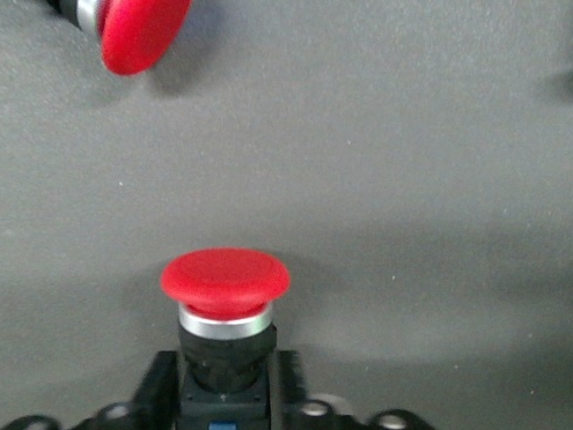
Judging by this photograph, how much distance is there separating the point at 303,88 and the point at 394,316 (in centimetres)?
8.9

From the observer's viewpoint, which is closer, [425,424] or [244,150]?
[425,424]

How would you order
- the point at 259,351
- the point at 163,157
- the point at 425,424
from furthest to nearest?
1. the point at 163,157
2. the point at 259,351
3. the point at 425,424

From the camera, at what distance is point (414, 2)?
0.500 ft

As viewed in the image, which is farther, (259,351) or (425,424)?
(259,351)

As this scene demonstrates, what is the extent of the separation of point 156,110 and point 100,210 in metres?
0.041

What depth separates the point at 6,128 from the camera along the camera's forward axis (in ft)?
0.491

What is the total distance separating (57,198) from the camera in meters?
0.154

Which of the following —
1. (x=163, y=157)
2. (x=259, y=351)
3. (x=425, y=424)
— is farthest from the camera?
(x=163, y=157)

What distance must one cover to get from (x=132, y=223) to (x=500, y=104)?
135mm

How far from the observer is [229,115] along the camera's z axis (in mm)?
154

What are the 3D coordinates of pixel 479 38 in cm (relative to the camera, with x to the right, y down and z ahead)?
(6.5, -5.9, 15.6)

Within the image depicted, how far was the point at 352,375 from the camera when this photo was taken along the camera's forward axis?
6.75 inches

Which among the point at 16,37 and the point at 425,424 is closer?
the point at 425,424

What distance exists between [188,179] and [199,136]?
0.051 ft

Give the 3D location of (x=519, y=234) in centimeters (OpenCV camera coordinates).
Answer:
(8.4, 0.7, 16.7)

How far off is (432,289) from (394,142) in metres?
0.056

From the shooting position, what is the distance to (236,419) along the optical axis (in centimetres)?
13.4

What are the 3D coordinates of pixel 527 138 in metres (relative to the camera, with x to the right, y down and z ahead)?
(0.084, -0.027, 0.162)

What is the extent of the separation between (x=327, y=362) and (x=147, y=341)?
0.224ft

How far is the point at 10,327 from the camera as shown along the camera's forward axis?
16.0 cm

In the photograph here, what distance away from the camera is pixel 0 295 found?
15.8 cm

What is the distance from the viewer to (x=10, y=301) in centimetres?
15.9
